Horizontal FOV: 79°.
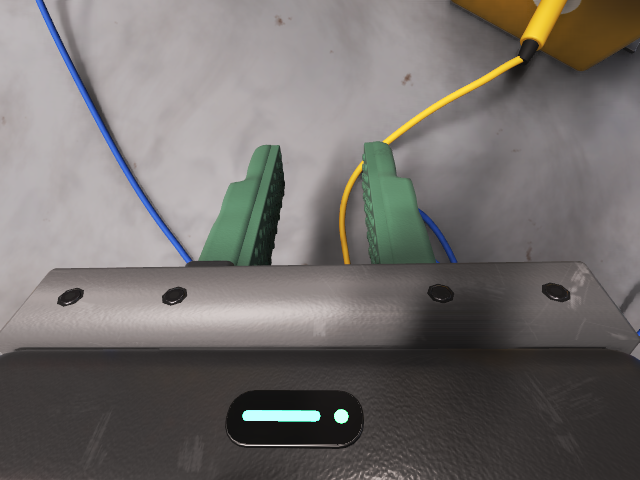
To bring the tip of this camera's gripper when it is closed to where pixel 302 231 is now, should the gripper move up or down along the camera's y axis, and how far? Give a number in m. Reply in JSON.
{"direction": "down", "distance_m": 0.026}

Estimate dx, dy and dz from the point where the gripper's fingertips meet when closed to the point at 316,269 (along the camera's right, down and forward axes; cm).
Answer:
(-0.2, 3.7, -8.3)

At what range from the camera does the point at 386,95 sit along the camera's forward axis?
0.247 m

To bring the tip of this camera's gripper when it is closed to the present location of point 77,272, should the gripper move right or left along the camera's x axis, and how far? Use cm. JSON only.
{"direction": "left", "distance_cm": 5.2}

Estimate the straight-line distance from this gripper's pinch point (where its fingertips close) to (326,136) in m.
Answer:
0.093

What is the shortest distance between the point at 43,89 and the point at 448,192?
26.6 centimetres

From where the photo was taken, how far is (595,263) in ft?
0.821

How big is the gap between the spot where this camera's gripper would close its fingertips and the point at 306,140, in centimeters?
9.3

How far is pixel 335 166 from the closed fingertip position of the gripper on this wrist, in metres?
0.088

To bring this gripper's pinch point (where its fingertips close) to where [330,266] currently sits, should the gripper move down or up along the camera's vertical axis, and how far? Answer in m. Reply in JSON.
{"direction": "down", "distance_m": 0.037}

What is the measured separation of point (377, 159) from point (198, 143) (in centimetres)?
14.8

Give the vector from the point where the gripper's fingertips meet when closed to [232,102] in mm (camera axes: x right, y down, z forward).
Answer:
(-57, -56, 85)

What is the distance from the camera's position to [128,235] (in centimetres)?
24.7

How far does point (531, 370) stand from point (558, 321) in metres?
0.013

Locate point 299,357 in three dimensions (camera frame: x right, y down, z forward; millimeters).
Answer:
(-3, 19, 62)

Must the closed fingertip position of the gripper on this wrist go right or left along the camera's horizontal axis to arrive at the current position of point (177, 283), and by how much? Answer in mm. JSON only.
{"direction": "left", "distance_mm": 30}

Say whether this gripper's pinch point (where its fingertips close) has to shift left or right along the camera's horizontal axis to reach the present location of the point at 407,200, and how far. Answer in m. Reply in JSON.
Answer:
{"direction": "right", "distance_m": 0.026}

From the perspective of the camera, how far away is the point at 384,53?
0.808 feet

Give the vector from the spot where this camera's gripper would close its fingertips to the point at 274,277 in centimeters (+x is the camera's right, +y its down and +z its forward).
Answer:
(-1.0, 3.9, -8.4)

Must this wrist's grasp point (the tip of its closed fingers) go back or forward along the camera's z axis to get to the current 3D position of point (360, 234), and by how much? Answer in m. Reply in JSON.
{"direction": "forward", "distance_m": 0.088}
